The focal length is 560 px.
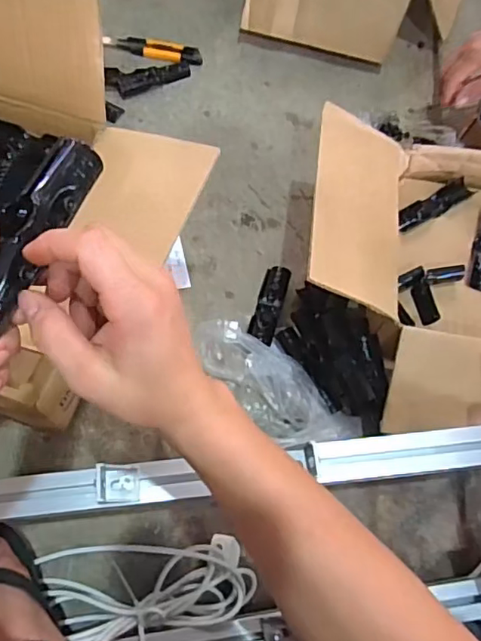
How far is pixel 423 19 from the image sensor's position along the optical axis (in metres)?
1.072

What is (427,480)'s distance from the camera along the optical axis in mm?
741

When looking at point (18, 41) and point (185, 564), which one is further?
point (185, 564)

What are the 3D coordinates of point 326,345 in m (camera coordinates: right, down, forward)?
(0.110, 0.032, 0.748)

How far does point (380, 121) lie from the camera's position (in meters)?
0.954

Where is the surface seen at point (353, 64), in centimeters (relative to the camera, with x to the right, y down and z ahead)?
(19.6, -45.9, 101.8)

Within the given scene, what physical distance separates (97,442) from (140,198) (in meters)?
0.349

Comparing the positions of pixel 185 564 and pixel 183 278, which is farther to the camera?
pixel 183 278

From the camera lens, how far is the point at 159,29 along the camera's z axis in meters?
1.052

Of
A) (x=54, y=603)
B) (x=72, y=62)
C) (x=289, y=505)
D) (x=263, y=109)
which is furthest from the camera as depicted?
(x=263, y=109)

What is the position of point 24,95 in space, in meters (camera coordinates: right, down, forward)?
(-0.246, -0.255, 0.606)

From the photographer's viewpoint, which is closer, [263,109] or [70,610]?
[70,610]

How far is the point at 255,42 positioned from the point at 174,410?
93.0 centimetres

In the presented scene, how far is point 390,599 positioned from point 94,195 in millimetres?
422

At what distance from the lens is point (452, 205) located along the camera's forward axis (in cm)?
82.4

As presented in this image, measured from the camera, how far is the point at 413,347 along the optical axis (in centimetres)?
67.5

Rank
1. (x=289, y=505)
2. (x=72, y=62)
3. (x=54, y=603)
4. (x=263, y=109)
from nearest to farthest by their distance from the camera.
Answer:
1. (x=289, y=505)
2. (x=72, y=62)
3. (x=54, y=603)
4. (x=263, y=109)

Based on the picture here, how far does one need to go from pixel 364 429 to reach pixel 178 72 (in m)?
0.681

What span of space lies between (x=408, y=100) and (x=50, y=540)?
0.883 m

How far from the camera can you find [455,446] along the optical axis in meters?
0.639

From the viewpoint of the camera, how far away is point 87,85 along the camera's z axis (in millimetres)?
567

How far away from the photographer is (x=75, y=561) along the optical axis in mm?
664

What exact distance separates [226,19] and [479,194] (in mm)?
585
